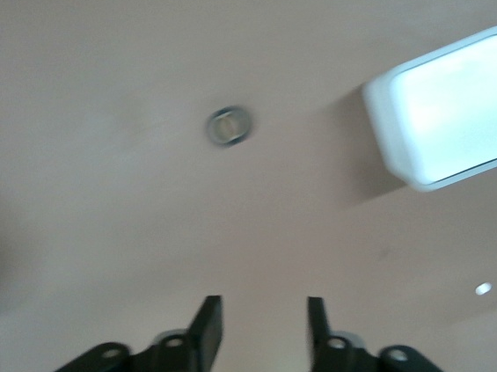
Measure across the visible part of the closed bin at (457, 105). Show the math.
Actual size ~ 15.0 cm
Edges: (436, 50), (482, 171)
Size in pixels = sqrt((482 - 436)**2 + (171 - 50)**2) = 129 px
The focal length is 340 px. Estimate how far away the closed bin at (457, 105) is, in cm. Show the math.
Depth = focal length * actual size / size in pixels = 340 * 15.0 / 129 = 39.5 cm
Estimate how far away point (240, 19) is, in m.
0.45
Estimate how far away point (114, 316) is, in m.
0.57
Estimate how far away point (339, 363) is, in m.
0.11
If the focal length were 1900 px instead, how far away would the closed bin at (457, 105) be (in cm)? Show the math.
Depth = focal length * actual size / size in pixels = 1900 * 15.0 / 129 = 220.9 cm
